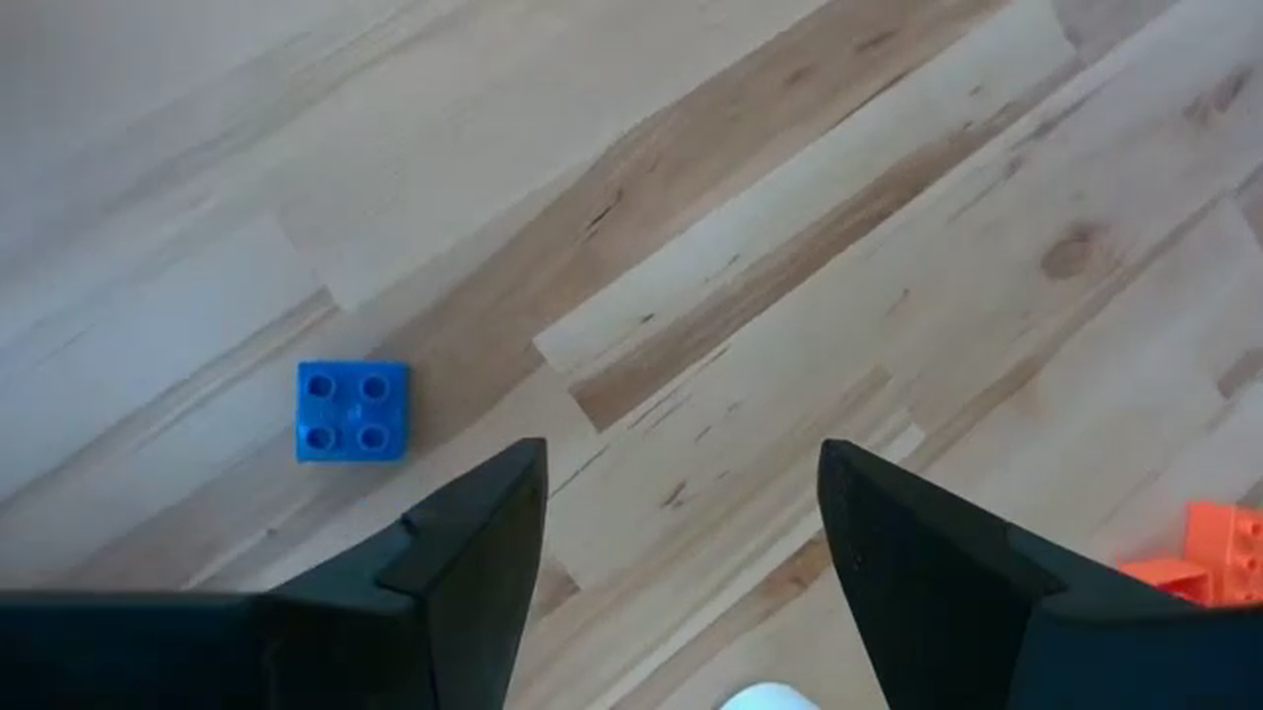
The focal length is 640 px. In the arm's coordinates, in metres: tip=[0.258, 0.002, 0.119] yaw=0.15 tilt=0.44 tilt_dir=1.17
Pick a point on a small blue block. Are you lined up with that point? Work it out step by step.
Small blue block: pixel (352, 393)
Where the gripper would land: (582, 419)
Gap right in the image ≈ -0.076 m
Gap up in the image ≈ 0.012 m
Image right, in the arm's axes = (cos(yaw), sin(yaw)) = (cos(0.15), sin(0.15)) = (0.989, 0.149)
Image up, in the arm's axes = (-sin(yaw), cos(yaw)) = (-0.149, 0.989)
Move = gap right × image right + gap up × image up = -0.076 × (0.989, 0.149) + 0.012 × (-0.149, 0.989) = (-0.077, 0.001) m
Target = tip + move = (0.258, 0.002) + (-0.077, 0.001) = (0.181, 0.003) m
Length of the move = √((-0.077)² + 0.001²) = 0.077 m
Lined up (within 0.02 m)? 0.077 ≥ 0.02, so no
